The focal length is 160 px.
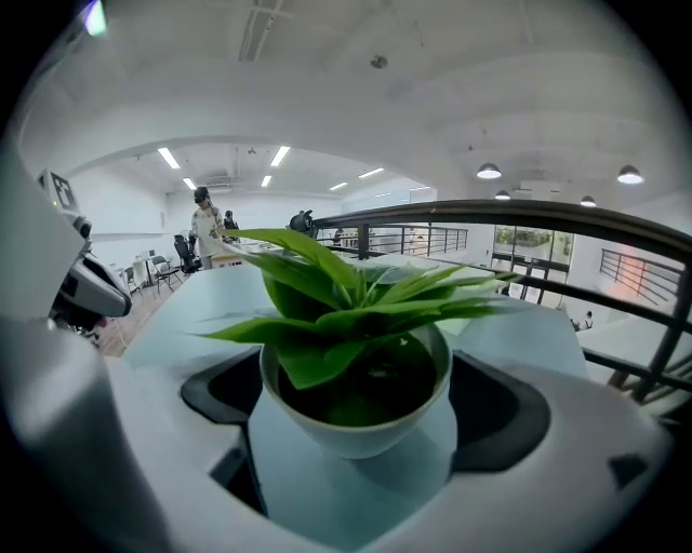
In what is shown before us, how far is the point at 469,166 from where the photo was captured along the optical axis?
4220 millimetres

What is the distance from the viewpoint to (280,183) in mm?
5876

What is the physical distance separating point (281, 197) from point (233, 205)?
2.068 metres

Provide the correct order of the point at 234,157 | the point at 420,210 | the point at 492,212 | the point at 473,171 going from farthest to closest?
the point at 473,171, the point at 234,157, the point at 420,210, the point at 492,212

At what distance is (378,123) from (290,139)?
5.855 ft

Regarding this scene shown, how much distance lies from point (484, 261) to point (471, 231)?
4.676 feet

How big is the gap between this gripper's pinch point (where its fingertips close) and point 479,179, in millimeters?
7289

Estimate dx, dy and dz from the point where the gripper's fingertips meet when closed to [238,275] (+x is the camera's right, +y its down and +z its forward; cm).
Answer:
(-45.9, -3.9, 48.6)

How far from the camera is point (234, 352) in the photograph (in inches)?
7.10

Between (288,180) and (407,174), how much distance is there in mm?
4794

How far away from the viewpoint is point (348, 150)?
7.778 ft

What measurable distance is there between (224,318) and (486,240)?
8079 millimetres

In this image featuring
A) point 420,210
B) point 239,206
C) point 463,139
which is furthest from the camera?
point 239,206

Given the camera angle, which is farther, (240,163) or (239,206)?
(239,206)

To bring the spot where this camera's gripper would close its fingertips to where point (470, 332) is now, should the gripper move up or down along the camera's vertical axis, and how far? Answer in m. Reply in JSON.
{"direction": "down", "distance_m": 0.042}

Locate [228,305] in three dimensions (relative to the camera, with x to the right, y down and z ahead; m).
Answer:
(-0.293, 0.078, 0.332)

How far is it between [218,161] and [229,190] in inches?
62.72

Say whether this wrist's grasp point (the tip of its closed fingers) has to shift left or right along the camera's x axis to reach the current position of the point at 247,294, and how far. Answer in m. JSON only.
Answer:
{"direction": "left", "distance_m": 0.280}

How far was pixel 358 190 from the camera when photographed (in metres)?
6.575

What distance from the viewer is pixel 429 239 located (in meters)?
4.493

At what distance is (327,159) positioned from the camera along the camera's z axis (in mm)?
4700

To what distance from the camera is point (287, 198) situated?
6.504 metres

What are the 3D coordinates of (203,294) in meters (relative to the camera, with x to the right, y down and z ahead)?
(-0.445, 0.066, 0.390)

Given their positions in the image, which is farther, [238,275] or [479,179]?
[479,179]

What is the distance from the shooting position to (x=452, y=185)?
4598 mm

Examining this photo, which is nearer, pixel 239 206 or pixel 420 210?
pixel 420 210

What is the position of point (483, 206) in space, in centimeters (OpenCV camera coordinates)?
(40.4, -20.1, 39.8)
